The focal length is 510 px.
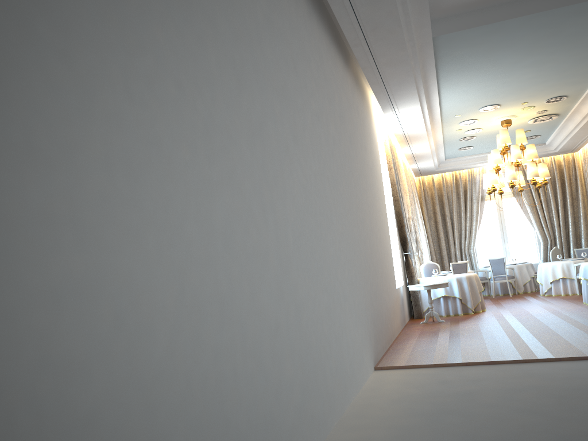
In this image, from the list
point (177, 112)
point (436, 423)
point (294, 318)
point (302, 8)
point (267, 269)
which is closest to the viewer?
point (177, 112)

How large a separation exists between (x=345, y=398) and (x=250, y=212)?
244 cm

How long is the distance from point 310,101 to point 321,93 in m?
0.56

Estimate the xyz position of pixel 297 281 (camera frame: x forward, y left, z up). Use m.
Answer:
(3.76, -0.02, -0.45)

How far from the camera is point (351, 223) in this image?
20.2 ft

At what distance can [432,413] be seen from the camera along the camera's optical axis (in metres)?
4.25

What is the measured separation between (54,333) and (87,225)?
370 millimetres

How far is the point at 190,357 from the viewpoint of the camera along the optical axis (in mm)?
2179

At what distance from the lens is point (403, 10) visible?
5.88m

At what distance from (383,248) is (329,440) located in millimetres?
5027

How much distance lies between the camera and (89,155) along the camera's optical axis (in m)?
1.73

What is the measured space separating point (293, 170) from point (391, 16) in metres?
2.90

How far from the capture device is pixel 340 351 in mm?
4730

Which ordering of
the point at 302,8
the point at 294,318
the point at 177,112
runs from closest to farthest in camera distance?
the point at 177,112 → the point at 294,318 → the point at 302,8

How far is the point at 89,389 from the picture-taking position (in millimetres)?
1580

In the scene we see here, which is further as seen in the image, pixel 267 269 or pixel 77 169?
pixel 267 269

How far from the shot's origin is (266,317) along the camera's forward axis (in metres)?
3.08

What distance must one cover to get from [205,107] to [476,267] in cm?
1522

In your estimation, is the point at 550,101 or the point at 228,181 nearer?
the point at 228,181

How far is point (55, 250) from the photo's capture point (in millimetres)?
1524

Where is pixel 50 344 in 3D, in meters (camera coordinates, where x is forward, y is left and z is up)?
(1.45, 0.70, -0.35)

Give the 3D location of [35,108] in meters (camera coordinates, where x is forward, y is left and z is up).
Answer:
(1.52, 0.77, 0.33)

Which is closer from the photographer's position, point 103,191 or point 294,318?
point 103,191
